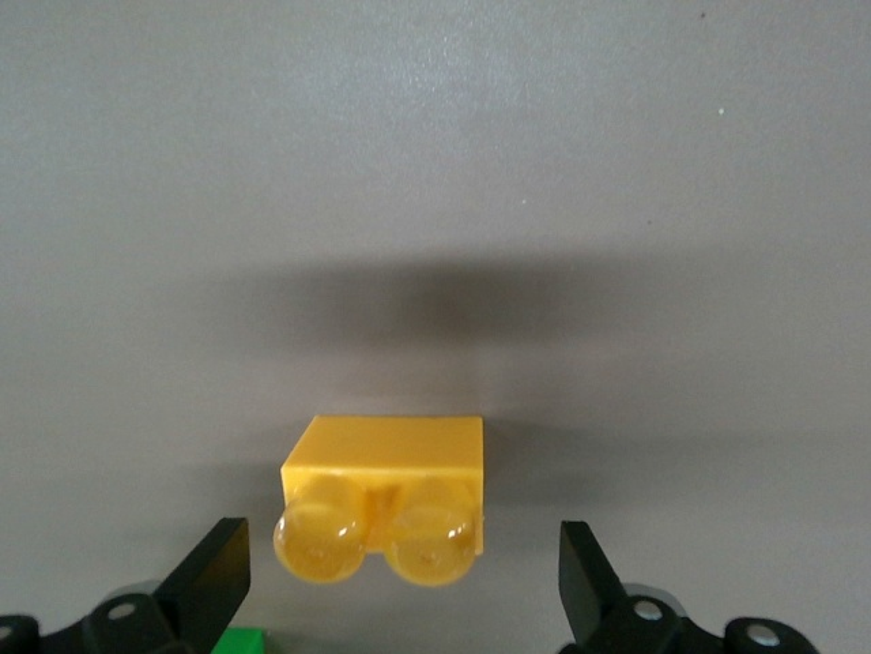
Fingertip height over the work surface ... 4 cm
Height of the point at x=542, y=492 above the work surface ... 0 cm
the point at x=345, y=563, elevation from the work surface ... 5 cm
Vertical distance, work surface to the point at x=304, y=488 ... 4 cm
